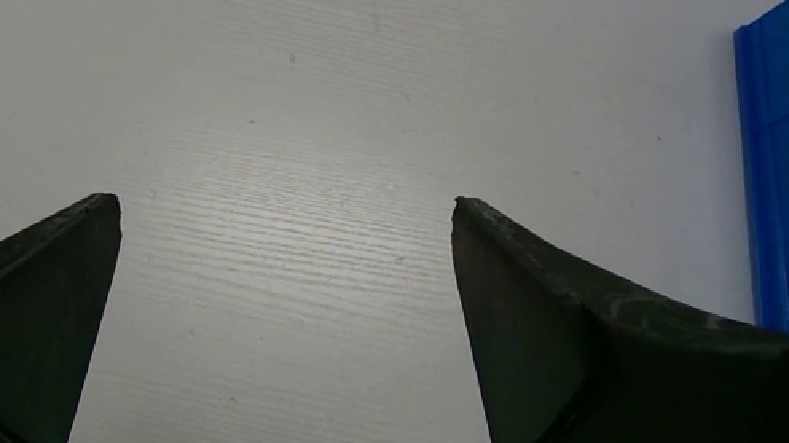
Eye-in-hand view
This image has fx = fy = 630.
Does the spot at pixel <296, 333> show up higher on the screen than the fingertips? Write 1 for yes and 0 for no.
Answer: 0
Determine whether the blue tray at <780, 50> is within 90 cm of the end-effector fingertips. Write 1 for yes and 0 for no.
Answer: 1
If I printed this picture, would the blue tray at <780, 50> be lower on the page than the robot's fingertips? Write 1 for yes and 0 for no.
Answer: 0
